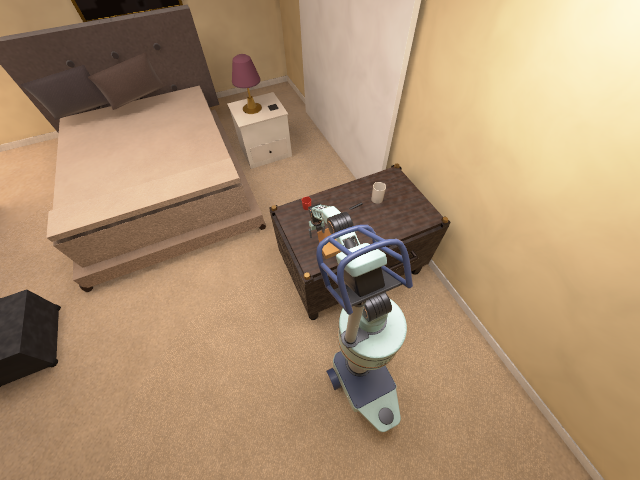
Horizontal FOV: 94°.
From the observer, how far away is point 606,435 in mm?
1783

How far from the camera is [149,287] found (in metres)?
2.84

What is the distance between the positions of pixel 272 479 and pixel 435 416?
121.5 cm

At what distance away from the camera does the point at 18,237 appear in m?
3.21

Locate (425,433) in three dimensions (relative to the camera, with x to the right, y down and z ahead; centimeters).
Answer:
(75.0, 137.5, 214.1)

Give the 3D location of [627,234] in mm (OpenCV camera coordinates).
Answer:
(1355, -24, 1328)

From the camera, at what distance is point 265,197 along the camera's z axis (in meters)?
3.47

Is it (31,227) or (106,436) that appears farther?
(31,227)

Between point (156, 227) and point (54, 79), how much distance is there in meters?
1.73

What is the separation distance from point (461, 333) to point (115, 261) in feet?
10.25

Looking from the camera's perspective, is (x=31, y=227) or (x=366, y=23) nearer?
(x=366, y=23)

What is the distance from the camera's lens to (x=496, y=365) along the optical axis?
239.1 cm

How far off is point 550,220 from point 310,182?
8.078 feet

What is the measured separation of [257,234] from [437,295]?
186.7cm

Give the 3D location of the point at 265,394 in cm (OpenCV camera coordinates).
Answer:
(-41.6, 118.0, 230.2)

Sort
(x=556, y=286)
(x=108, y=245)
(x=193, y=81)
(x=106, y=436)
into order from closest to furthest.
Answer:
(x=556, y=286) → (x=106, y=436) → (x=108, y=245) → (x=193, y=81)

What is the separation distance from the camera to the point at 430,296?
273.7cm

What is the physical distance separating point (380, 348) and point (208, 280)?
6.444 ft

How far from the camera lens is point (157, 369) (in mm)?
2420

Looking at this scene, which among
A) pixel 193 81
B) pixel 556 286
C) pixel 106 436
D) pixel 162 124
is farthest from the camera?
pixel 193 81

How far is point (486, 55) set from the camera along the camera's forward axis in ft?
5.37

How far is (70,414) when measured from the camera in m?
2.25

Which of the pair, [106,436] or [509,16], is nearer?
[509,16]
